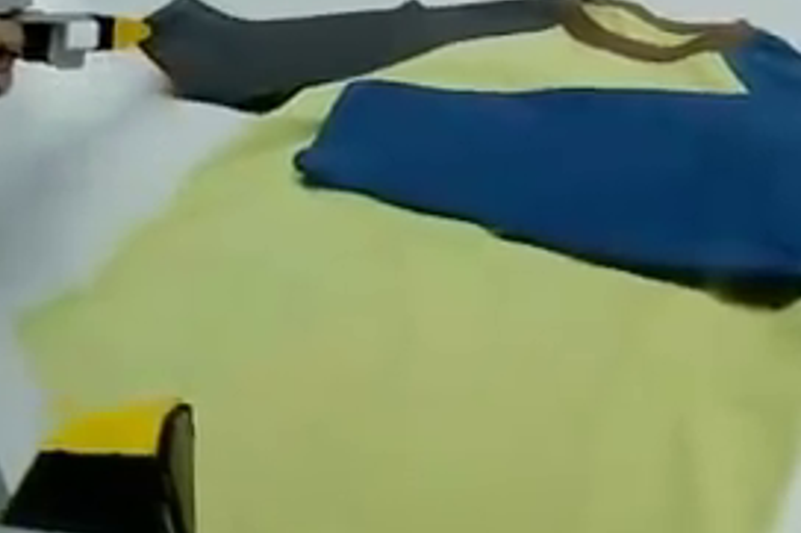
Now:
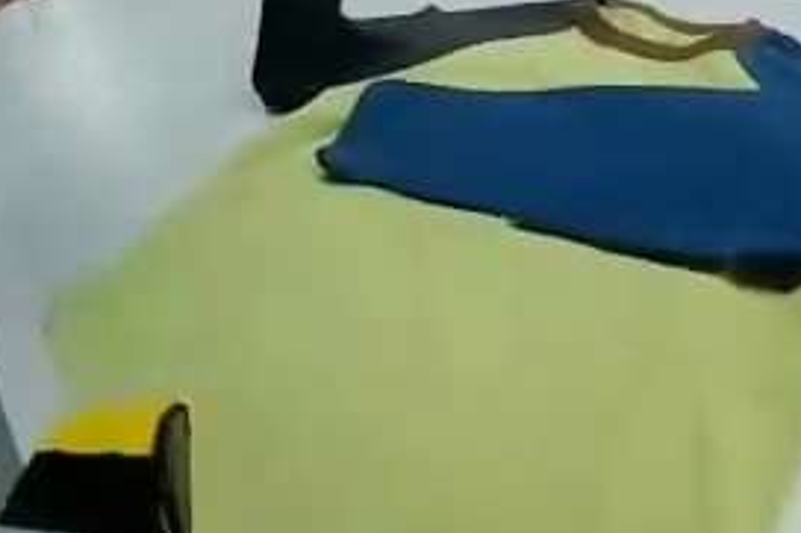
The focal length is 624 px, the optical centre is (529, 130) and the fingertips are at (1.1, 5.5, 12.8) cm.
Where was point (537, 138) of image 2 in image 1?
[519, 143]
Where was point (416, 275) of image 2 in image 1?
[396, 284]
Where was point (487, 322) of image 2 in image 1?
[468, 335]
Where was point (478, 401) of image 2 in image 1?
[459, 417]
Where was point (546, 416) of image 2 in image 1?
[528, 432]
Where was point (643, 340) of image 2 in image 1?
[626, 352]
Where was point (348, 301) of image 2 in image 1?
[328, 312]
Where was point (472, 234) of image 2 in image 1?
[453, 242]
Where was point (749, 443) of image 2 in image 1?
[736, 454]
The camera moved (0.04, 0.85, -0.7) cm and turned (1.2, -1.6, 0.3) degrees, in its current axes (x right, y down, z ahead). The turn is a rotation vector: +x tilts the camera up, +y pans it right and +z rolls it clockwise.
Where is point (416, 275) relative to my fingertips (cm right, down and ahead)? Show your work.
Match in image 1: (396, 284)
Lens distortion: small
Without the rotation = (396, 284) rotated by (-1.2, 1.6, -0.3) degrees = (414, 298)
Disparity in y = 298 - 275 = 23 px
Pixels from centre = 298 - 130 = 168 px
Depth = (focal length × move down - pixels from centre × move ahead) / disparity = (624 × 0.85 - 168 × (-0.7)) / 23 = (530.4 - (-117.6)) / 23 = 648 / 23 = 28.2 cm
Right of the camera ≈ -5.2 cm
Down from the camera ≈ 6.8 cm
From the fingertips = (right, down, depth) - fingertips = (-5.2, 6.8, 28.2) - (1.1, 5.5, 12.8) = (-6.3, 1.3, 15.4) cm
Between the fingers? no
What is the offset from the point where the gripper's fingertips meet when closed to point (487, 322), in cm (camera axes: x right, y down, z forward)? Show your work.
Match in image 1: (468, 335)
Lens distortion: small
Without the rotation = (468, 335) rotated by (-1.2, 1.6, -0.3) degrees = (486, 349)
Disparity in y = 349 - 322 = 27 px
Pixels from centre = 349 - 130 = 219 px
Depth = (focal length × move down - pixels from centre × move ahead) / disparity = (624 × 0.85 - 219 × (-0.7)) / 27 = (530.4 - (-153.3)) / 27 = 683.7 / 27 = 25.3 cm
Right of the camera ≈ -1.8 cm
Down from the camera ≈ 8.1 cm
From the fingertips = (right, down, depth) - fingertips = (-1.8, 8.1, 25.3) - (1.1, 5.5, 12.8) = (-2.9, 2.6, 12.5) cm
Between the fingers? no
